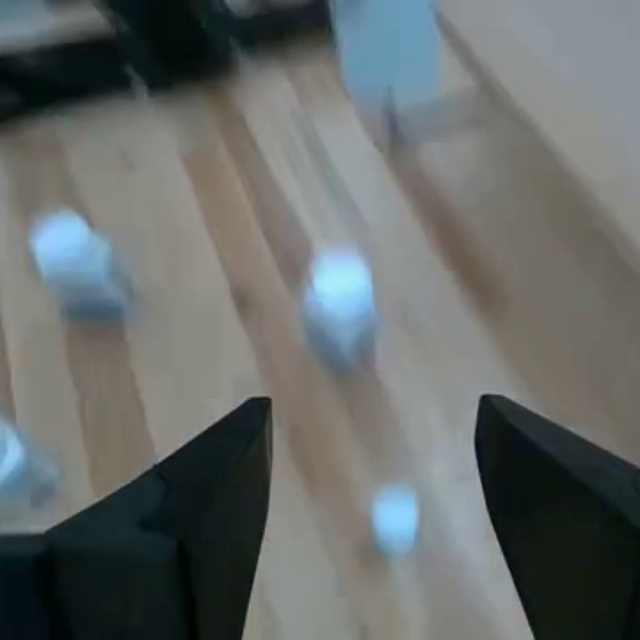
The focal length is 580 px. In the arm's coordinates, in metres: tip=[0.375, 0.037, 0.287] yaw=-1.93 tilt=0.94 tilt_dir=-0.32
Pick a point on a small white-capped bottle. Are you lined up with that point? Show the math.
Small white-capped bottle: at (79, 269)
Spot straight below the gripper: (365, 617)
Offset right in the picture ≈ -0.194 m
Offset up in the picture ≈ 0.211 m
Picture right, in the arm's axes = (cos(yaw), sin(yaw)) = (cos(-1.93), sin(-1.93)) = (-0.352, -0.936)
Picture up, in the arm's axes = (-sin(yaw), cos(yaw)) = (0.936, -0.352)
Move = offset right × picture right + offset up × picture up = -0.194 × (-0.352, -0.936) + 0.211 × (0.936, -0.352) = (0.266, 0.107) m
New position = tip + move = (0.375, 0.037) + (0.266, 0.107) = (0.641, 0.144) m
Distance to move = √(0.266² + 0.107²) = 0.287 m
Lined up (within 0.02 m)? 0.287 ≥ 0.02, so no
